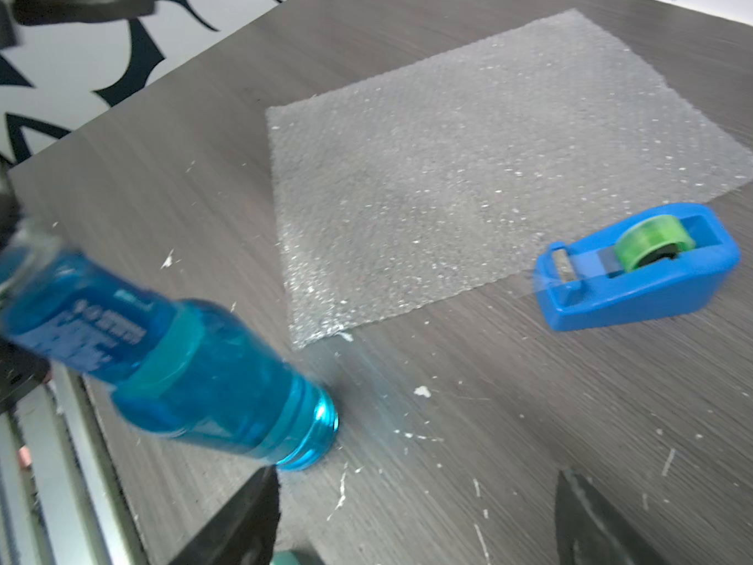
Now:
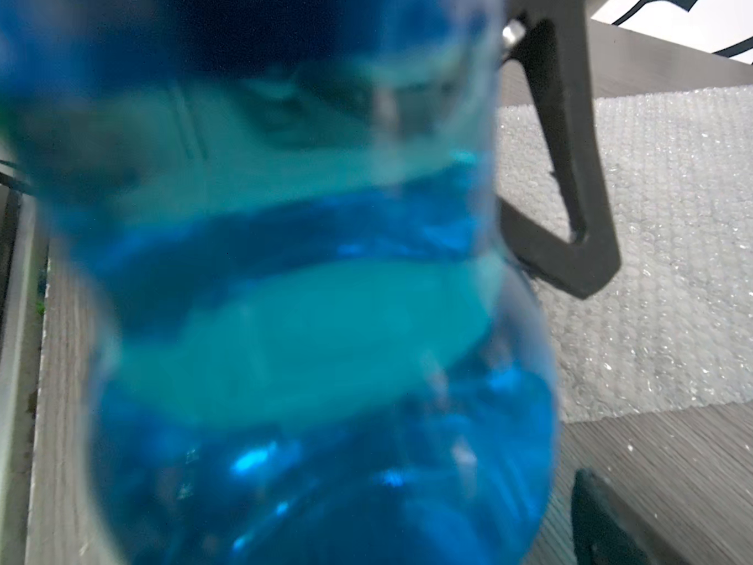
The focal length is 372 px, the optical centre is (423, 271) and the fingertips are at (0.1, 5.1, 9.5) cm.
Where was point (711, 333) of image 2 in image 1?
[482, 239]
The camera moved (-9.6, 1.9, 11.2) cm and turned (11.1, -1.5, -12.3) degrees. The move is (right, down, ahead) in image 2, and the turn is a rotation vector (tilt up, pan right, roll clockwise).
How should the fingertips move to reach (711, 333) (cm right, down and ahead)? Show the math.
Match in image 1: (482, 239)
Lens distortion: small
Without the rotation = (482, 239) rotated by (-11.1, 1.5, 12.3) degrees = (490, 325)
Disparity in x = 490 - 711 = -221 px
Pixels from centre = 490 - 423 = 67 px
Depth = (focal length * move right - pixels from centre * move ahead) / disparity = (372 * (-9.6) - 67 * 11.2) / (-221) = (-3571.2 - 750.4) / (-221) = -4321.6 / (-221) = 19.6 cm
Right of the camera ~ 15.3 cm
Down from the camera ~ 3.0 cm
From the fingertips = (right, down, depth) - fingertips = (15.3, 3.0, 19.6) - (0.1, 5.1, 9.5) = (15.2, -2.1, 10.1) cm
Between the fingers? no
